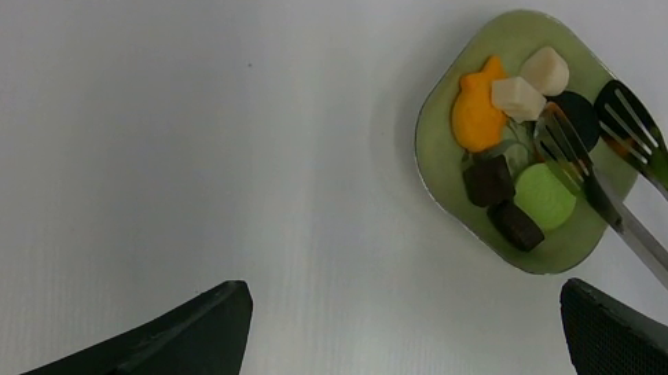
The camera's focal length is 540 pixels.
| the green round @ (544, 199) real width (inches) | 1 |
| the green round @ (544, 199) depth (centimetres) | 35 |
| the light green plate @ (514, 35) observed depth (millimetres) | 333 |
